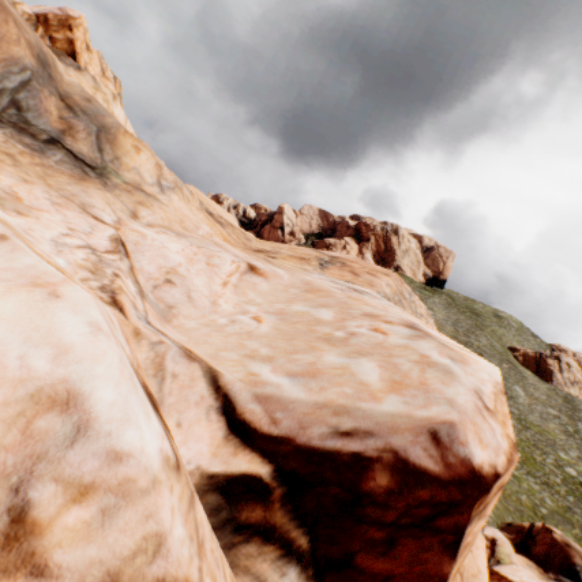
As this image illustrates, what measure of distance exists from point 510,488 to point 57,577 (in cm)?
4355

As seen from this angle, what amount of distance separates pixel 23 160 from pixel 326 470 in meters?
8.46

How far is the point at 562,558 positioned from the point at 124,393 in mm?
33153

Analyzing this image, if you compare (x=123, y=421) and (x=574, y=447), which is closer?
(x=123, y=421)

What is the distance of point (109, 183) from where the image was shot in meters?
11.3

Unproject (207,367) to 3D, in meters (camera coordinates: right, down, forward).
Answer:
(-1.17, 1.08, 6.20)

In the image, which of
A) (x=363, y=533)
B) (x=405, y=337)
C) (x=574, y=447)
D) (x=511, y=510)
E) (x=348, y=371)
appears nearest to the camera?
(x=363, y=533)

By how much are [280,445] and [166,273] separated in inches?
178

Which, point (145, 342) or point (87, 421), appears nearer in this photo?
point (87, 421)

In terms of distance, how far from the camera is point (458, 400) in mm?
6635

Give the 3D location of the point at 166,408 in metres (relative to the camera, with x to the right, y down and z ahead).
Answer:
(-1.58, 1.50, 5.63)

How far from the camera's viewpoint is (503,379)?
6310cm

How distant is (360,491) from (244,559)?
166 centimetres

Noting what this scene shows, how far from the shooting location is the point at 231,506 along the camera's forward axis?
544cm

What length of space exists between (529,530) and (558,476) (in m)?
18.5

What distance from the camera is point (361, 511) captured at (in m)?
5.87

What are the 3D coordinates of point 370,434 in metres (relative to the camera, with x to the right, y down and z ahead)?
(1.11, 2.00, 6.09)

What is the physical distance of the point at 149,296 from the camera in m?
7.94

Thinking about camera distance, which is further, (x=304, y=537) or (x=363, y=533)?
(x=363, y=533)

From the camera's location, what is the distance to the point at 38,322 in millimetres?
3092

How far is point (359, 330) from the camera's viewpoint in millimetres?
8789

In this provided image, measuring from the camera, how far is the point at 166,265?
9.12m

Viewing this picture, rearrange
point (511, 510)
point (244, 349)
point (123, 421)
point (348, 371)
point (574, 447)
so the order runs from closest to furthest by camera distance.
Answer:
1. point (123, 421)
2. point (348, 371)
3. point (244, 349)
4. point (511, 510)
5. point (574, 447)
